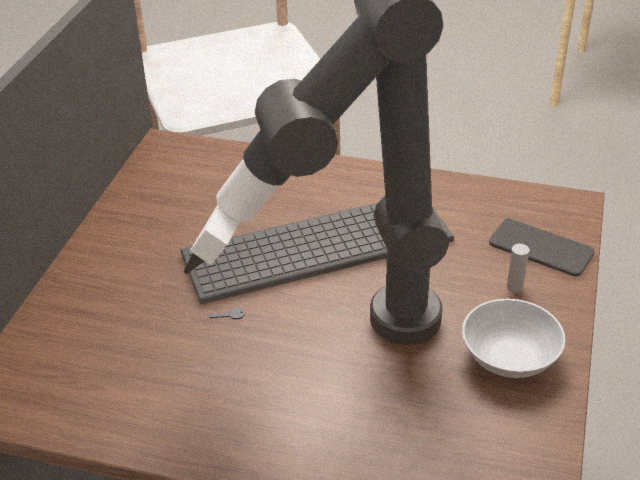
Q: What depth would a depth sensor at the camera report for the surface at column 127, row 78? Roughly is fine. Tell me briefly.
A: Around 1.8 m.
Q: Quick one: depth of the bowl at pixel column 513, row 337? Roughly is fine. Answer in a sentence.
A: I'd say 1.4 m.
Q: Judging from the image, how far is the cylinder at pixel column 517, row 268 from the surface at column 127, row 78? Roughly is fine. Tell me briefly.
A: Somewhere around 0.8 m.
Q: Which lies at a shorter distance from the camera: the surface at column 614, row 35 or the key at pixel column 232, row 314? Answer in a sentence.
A: The key at pixel column 232, row 314 sits closer.
Q: Report the depth value at the phone at pixel column 543, row 246. Roughly is fine. Tell me briefly.
A: Around 1.6 m.
Q: Okay, the surface at column 74, row 455 versus the surface at column 234, row 315: which one's closer to the camera? Answer in a sentence.
A: The surface at column 74, row 455 is in front.
Q: What's the distance from my viewpoint to the cylinder at pixel column 517, row 268? Roughly is fine. Answer in a sentence.
A: I'd say 1.5 m.
Q: Measure the phone at pixel column 543, row 246 to the bowl at pixel column 513, row 337, straight line. Roughly is fine. Tell me briefly.
A: Estimated: 0.2 m.
